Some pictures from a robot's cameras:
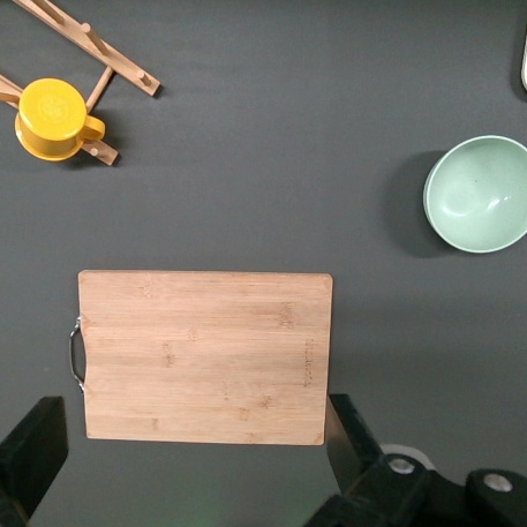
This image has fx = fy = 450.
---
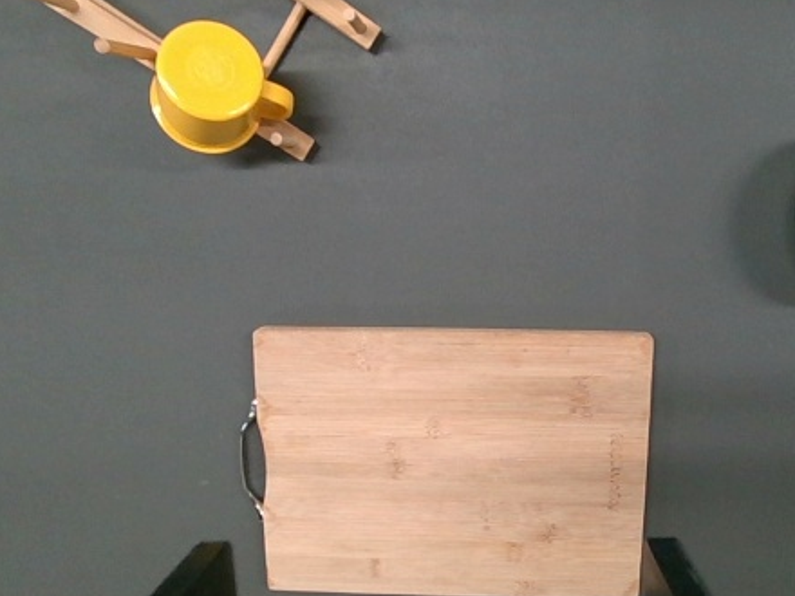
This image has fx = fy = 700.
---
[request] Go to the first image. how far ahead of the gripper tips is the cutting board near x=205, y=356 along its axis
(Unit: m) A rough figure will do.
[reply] 0.42 m.
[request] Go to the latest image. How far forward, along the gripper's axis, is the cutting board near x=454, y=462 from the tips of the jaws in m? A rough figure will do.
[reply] 0.42 m.
